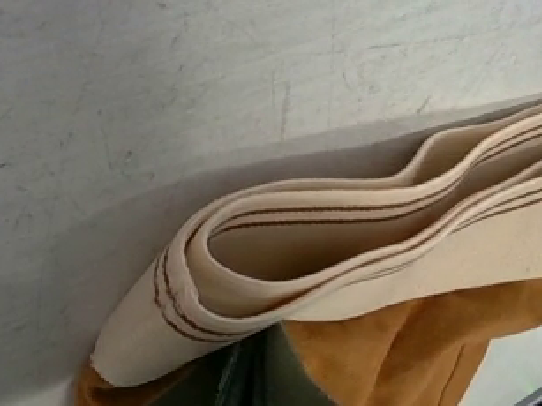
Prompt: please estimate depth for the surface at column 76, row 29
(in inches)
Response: The camera is 3.4 inches from the surface at column 76, row 29.

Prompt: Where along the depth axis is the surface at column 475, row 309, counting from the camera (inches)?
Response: Somewhere near 7.7 inches.

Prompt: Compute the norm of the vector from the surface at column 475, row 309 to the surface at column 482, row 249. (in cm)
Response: My estimate is 3.2 centimeters.

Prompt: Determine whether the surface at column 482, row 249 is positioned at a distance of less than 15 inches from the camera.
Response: Yes

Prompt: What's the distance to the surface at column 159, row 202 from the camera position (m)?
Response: I'd say 0.115 meters.

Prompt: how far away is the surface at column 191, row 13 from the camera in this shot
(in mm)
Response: 95 millimeters from the camera.

